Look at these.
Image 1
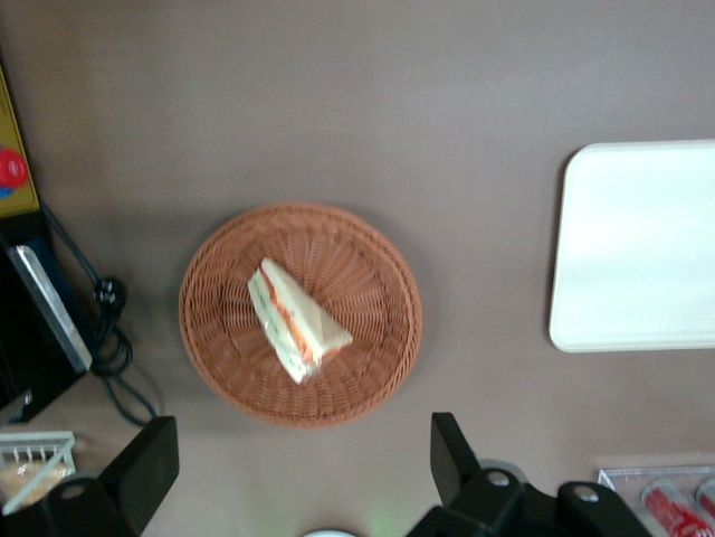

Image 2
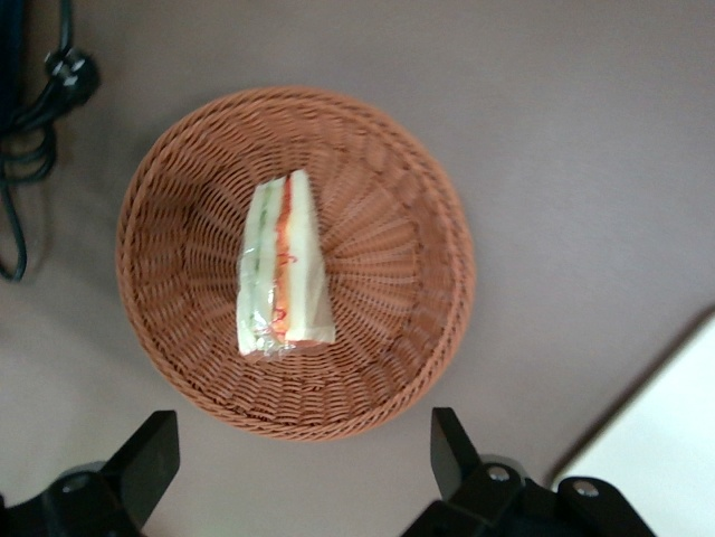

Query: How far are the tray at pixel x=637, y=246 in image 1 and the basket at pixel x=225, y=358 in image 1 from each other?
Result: 0.546m.
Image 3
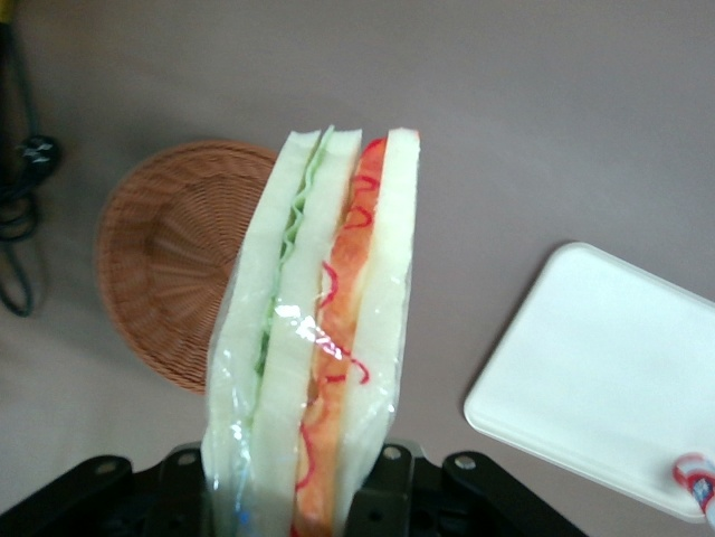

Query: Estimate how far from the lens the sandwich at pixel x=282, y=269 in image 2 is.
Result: 0.300m.
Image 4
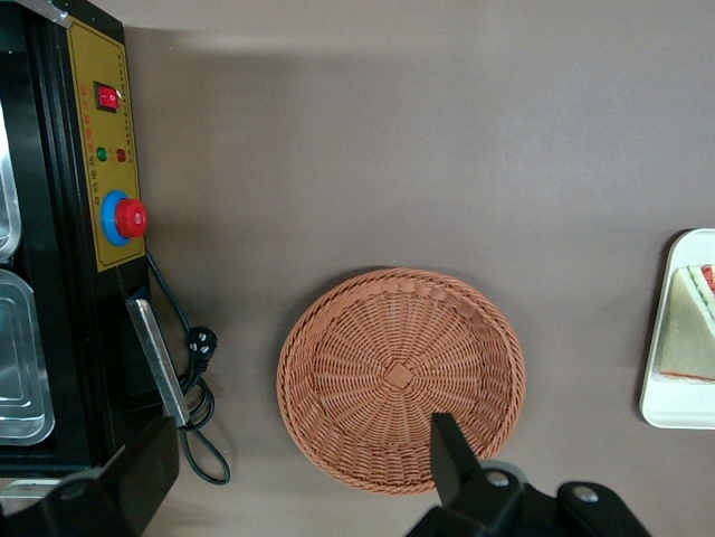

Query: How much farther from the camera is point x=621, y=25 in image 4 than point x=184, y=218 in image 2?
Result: 0.088m.
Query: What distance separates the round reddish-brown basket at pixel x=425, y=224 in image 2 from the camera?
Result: 0.358m.
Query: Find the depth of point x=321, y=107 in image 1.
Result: 0.500m.
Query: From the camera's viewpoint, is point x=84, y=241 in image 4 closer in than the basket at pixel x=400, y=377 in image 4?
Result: Yes.
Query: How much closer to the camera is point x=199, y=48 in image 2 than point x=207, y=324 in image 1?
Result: 0.181m.
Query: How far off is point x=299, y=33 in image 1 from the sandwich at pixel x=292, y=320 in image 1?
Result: 0.317m.
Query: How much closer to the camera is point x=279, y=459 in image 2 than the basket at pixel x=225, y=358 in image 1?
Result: 0.110m.
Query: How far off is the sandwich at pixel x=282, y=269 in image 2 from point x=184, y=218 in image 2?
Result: 0.139m.
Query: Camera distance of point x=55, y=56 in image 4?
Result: 0.350m.
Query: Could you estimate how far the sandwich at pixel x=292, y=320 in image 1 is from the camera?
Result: 0.473m.
